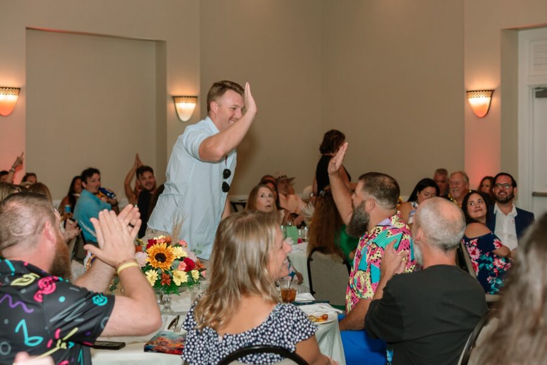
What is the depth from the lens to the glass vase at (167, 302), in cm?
342.0
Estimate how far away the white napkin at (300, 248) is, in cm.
624.6
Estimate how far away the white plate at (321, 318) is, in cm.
338.1
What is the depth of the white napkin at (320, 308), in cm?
351.6
